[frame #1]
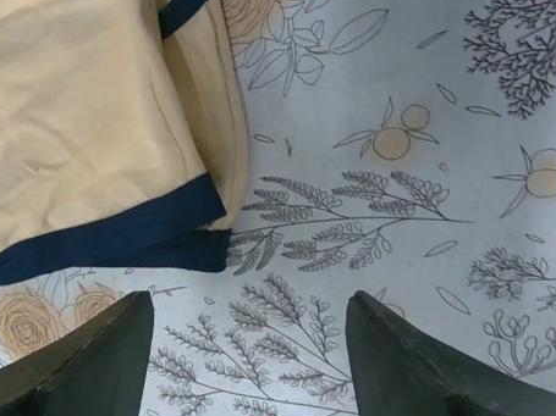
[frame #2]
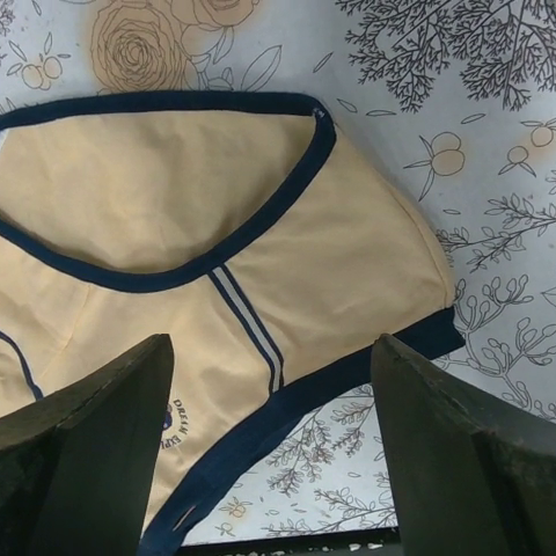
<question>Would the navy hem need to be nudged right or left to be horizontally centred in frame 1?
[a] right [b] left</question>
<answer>[a] right</answer>
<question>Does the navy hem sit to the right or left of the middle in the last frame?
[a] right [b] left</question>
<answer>[b] left</answer>
